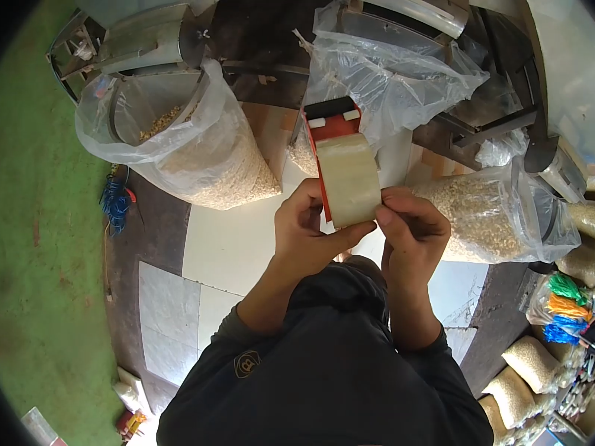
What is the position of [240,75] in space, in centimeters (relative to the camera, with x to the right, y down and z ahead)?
(-46.7, -115.9, 149.5)

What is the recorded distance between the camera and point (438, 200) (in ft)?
2.769

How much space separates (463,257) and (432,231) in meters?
0.790

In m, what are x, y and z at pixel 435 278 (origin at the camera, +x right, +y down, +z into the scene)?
(1.077, 0.444, 1.533)

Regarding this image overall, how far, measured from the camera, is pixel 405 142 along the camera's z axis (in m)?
1.438

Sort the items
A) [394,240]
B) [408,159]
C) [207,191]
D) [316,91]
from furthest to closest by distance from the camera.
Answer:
[408,159] → [207,191] → [316,91] → [394,240]

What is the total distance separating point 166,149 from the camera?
1.319 feet

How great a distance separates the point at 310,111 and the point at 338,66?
38.3cm

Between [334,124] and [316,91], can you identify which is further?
[316,91]

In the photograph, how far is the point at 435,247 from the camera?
0.205 m

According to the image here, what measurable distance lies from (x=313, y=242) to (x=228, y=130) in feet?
1.982

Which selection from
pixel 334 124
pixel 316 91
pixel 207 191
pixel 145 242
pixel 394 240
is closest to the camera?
pixel 394 240

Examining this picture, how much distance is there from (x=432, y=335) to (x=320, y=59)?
675 mm

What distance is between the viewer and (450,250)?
79.3 cm

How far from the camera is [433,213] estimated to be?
195 mm

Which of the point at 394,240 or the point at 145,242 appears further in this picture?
the point at 145,242

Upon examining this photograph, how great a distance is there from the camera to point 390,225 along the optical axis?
0.195 meters

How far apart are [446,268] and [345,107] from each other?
71.13 inches

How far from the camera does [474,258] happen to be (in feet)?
2.241

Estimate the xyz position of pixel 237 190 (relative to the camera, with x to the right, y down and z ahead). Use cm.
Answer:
(-28.7, -15.4, 106.0)

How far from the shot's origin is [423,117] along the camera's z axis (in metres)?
0.540

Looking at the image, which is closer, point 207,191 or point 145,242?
point 207,191

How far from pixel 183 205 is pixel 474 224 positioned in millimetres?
1733
